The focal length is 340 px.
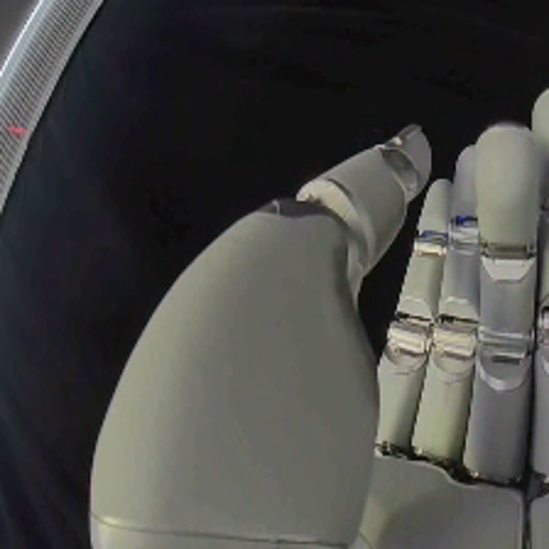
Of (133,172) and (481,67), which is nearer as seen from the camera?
(481,67)

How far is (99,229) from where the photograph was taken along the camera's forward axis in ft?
2.485

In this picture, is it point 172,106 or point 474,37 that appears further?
point 172,106

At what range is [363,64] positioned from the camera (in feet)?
1.916

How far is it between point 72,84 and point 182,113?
0.553 m

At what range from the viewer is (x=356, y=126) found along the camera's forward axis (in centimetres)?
56.7

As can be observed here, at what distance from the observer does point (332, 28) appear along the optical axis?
0.626 m

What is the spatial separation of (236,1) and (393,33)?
41.4 cm

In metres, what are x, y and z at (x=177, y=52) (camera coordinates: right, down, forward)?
(-0.264, -0.444, 0.775)

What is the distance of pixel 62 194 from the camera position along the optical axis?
33.09 inches

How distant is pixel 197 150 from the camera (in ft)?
2.253

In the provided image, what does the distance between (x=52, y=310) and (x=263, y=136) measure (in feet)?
2.095

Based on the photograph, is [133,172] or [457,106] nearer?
[457,106]

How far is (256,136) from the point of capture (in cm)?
64.0

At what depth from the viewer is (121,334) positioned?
68.1 cm

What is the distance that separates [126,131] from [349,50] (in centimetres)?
55.8

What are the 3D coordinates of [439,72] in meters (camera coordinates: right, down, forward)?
(0.297, -0.306, 0.522)

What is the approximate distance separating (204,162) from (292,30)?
30.1cm

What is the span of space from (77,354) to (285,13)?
2.579ft

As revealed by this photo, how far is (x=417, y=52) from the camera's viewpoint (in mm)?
545

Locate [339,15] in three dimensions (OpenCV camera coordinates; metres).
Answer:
(0.122, -0.447, 0.625)
